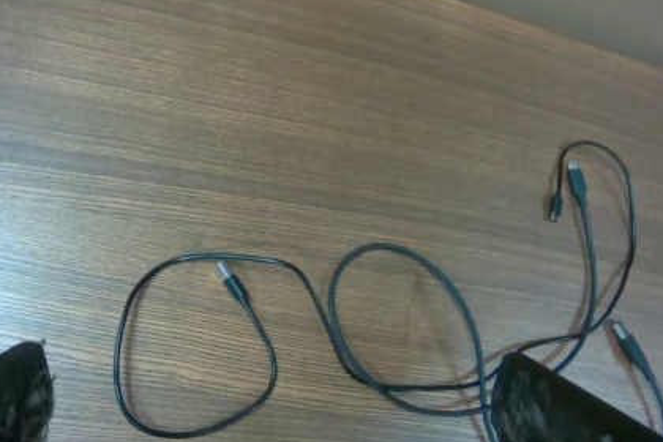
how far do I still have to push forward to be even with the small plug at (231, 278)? Approximately 8.6 inches.
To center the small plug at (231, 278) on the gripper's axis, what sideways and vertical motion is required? Left by 1.3 inches; down by 5.3 inches.
